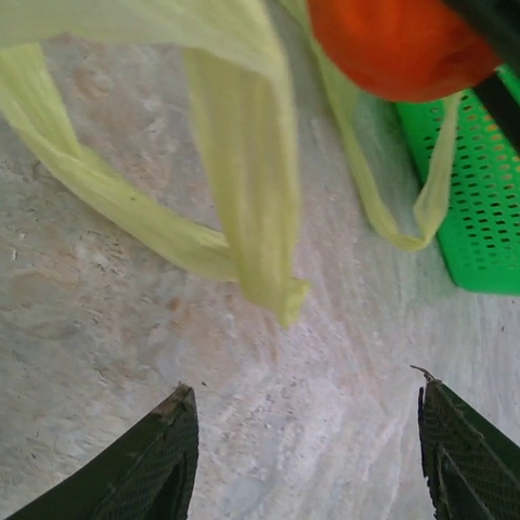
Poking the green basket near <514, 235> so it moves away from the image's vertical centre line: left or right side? Left
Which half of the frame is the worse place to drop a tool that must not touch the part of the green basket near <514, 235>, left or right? Right
